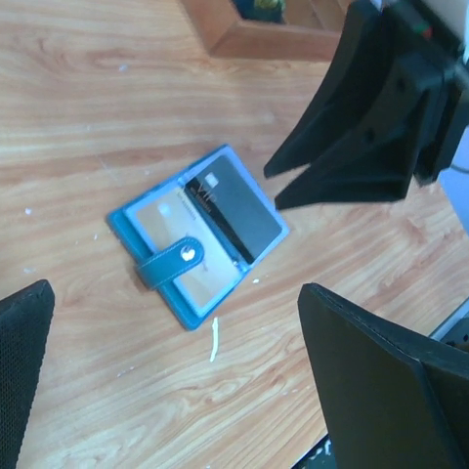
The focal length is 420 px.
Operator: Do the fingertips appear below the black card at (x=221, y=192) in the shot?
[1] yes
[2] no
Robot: 1
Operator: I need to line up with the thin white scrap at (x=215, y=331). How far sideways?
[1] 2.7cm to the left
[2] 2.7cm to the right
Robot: 2
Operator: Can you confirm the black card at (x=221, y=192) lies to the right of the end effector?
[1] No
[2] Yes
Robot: 2
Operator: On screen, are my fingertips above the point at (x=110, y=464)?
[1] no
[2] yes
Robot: 2
